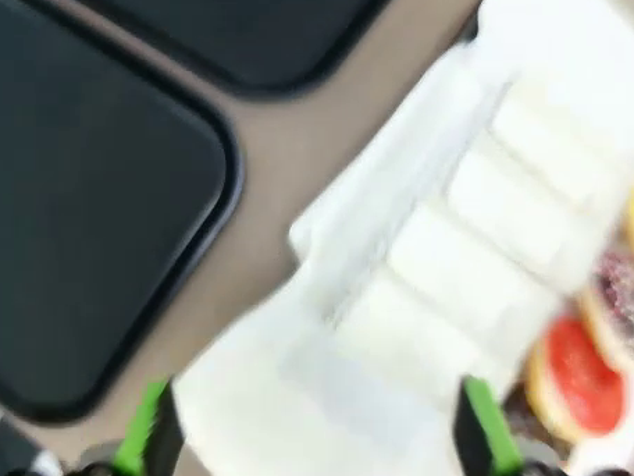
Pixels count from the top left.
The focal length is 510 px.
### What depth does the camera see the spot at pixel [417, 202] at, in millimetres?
243 millimetres

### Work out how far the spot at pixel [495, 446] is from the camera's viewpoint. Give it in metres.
0.098 metres

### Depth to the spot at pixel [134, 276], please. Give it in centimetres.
26.3 centimetres

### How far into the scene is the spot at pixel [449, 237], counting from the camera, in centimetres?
24.4 centimetres

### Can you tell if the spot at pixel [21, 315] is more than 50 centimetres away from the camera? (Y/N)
N

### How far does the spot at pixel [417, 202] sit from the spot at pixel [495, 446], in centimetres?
15.8 centimetres

